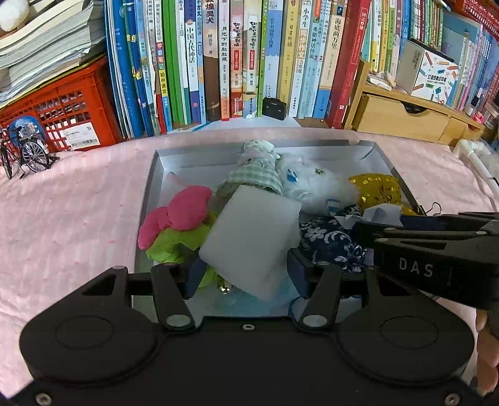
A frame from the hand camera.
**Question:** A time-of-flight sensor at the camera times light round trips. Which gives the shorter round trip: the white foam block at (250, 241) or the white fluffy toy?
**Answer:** the white foam block

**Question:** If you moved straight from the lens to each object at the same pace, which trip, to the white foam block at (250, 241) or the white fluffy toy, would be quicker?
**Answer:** the white foam block

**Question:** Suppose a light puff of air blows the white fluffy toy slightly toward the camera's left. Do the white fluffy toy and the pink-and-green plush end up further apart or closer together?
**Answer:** closer together

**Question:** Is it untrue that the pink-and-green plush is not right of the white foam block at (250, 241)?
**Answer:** no

